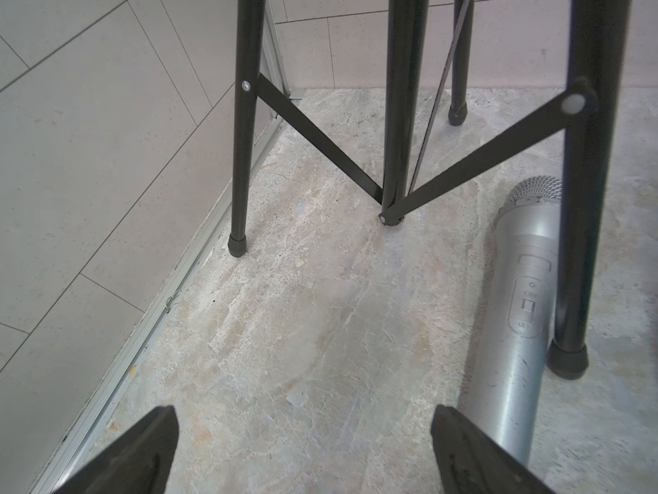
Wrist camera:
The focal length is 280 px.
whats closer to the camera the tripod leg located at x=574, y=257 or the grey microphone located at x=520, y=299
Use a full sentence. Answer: Comparing how far the tripod leg located at x=574, y=257 and the grey microphone located at x=520, y=299 are from the camera, the nearer is the tripod leg.
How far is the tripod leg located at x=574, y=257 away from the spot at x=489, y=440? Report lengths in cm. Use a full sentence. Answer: Between the tripod leg located at x=574, y=257 and the spot at x=489, y=440, the distance is 10.1 centimeters.
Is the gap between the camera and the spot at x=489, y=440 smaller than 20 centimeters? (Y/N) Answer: Y.
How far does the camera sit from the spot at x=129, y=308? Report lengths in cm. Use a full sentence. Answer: Looking through the camera, the spot at x=129, y=308 is about 28.9 centimeters away.
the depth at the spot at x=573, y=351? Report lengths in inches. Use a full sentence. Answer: In camera coordinates, the spot at x=573, y=351 has a depth of 6.7 inches.
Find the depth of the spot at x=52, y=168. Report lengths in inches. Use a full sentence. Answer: The spot at x=52, y=168 is at a depth of 8.5 inches.
